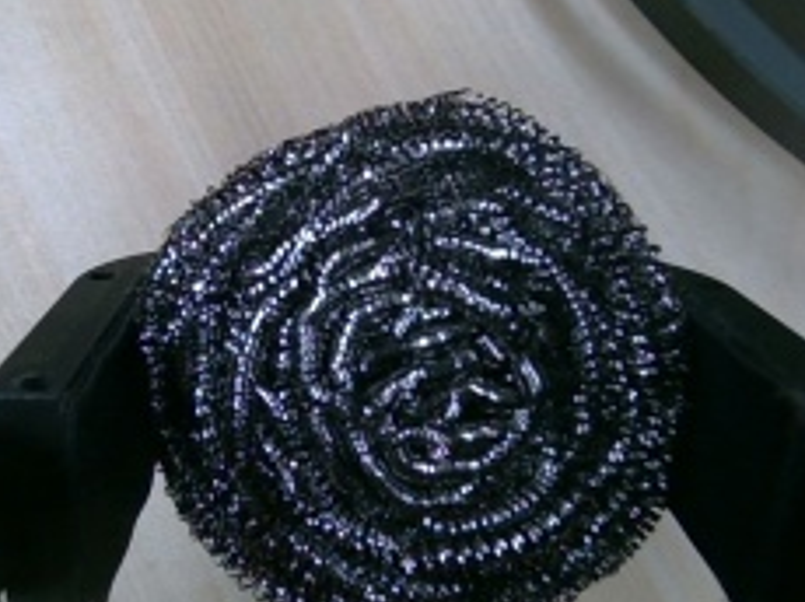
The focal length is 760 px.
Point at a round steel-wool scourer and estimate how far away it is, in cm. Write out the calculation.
Location: (414, 320)
Edges: (168, 478), (665, 279)
Apparent size = √((665 - 168)² + (478 - 279)²) = 535 px
Actual size ≈ 5.6 cm
Distance = focal length × actual size / apparent size = 760 × 5.6 / 535 = 8.0 cm
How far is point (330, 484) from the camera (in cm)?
7.7
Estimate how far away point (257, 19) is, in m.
0.161
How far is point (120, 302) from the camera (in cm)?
8.4
